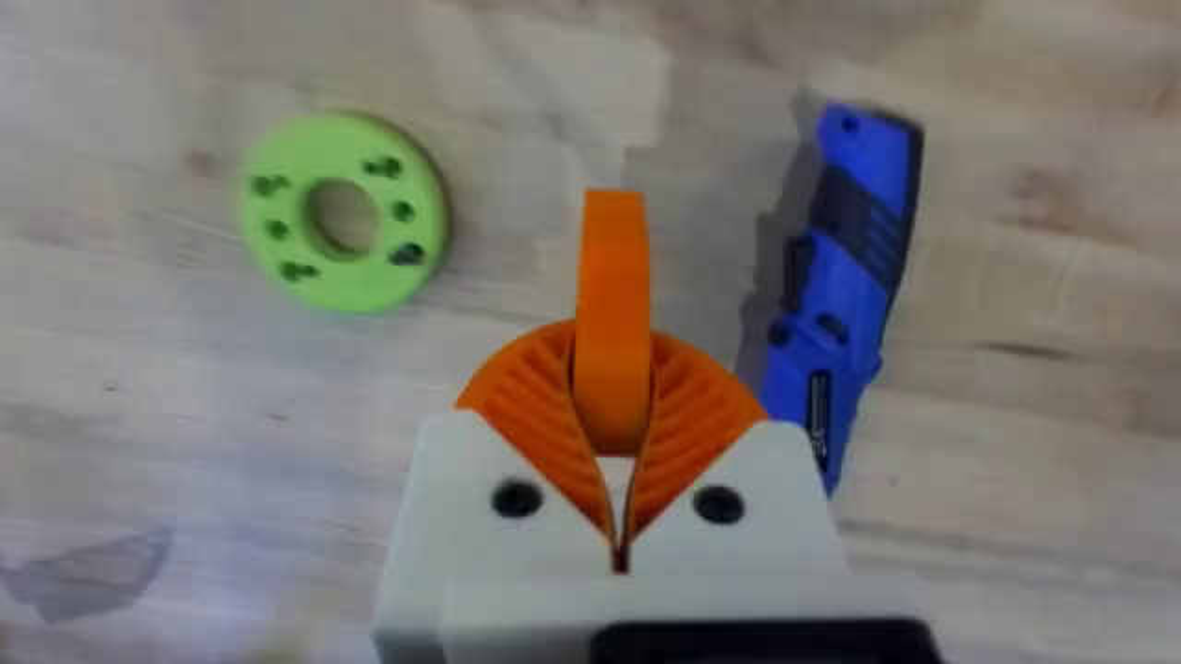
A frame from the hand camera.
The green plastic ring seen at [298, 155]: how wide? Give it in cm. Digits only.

9

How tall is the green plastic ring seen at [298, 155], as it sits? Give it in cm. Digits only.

2

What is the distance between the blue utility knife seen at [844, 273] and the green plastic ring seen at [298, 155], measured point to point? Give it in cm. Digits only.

24

